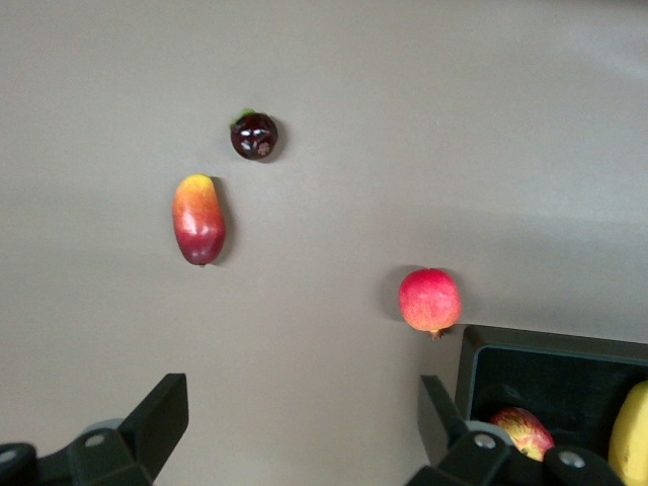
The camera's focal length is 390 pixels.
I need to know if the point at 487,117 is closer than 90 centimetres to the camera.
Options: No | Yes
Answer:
Yes
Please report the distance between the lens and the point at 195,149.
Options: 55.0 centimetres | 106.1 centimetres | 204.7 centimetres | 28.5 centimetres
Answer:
55.0 centimetres
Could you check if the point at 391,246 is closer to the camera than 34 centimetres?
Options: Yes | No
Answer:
No
